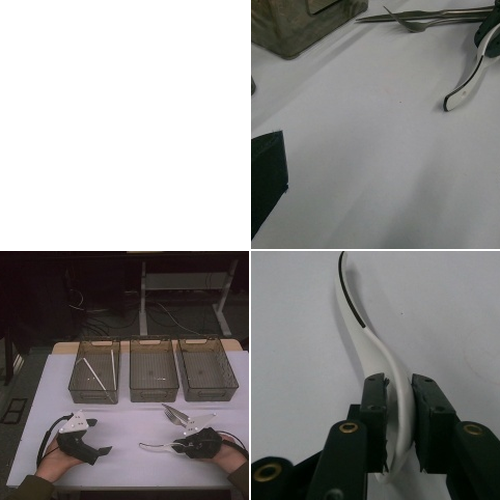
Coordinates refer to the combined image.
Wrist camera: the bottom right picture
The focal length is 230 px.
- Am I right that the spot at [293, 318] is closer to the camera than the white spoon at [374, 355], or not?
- nope
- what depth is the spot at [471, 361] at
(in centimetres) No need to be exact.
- 12 centimetres
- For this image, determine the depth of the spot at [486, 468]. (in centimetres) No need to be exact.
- 5 centimetres
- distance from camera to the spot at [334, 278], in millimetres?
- 154 millimetres
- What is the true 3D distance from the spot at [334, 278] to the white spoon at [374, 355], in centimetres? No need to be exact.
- 8 centimetres
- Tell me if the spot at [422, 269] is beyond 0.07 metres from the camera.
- yep
